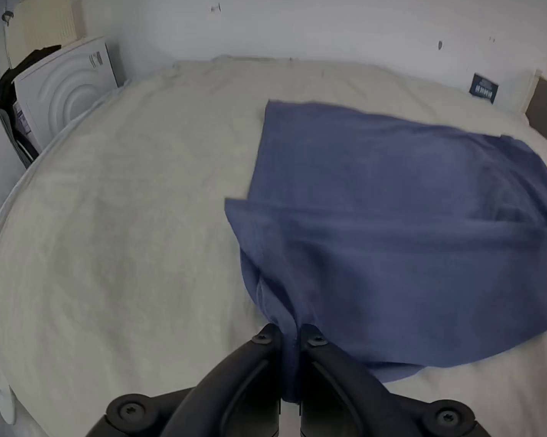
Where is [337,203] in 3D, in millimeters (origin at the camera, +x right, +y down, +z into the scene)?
(62, -15, 206)

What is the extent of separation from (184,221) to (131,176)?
13.8cm

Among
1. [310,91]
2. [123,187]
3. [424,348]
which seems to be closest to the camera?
[424,348]

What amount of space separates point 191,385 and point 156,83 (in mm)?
842

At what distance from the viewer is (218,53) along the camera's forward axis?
0.820 m

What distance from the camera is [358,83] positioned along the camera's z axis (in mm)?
470

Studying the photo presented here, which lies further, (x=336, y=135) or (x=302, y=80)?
(x=302, y=80)

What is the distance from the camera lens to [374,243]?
0.572ft

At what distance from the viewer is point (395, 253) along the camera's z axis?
0.169m

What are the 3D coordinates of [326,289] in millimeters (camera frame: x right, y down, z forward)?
(40, 54, 158)

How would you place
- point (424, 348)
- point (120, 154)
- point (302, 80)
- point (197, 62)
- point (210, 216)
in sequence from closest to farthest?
1. point (424, 348)
2. point (210, 216)
3. point (120, 154)
4. point (302, 80)
5. point (197, 62)

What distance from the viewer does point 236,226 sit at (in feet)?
0.622

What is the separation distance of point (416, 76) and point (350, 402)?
1129 millimetres

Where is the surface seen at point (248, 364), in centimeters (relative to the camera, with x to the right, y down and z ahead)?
(-1.0, 5.3, 6.8)

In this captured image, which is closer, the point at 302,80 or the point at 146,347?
the point at 146,347

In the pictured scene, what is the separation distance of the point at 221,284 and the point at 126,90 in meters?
0.910

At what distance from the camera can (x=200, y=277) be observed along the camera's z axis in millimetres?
173

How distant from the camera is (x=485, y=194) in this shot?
19.6 cm

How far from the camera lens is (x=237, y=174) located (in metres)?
0.244

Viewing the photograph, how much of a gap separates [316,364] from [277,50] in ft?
3.495

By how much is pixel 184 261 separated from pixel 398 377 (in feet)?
0.660

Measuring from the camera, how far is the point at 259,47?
2.550 feet

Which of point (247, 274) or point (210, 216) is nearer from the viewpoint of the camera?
point (247, 274)
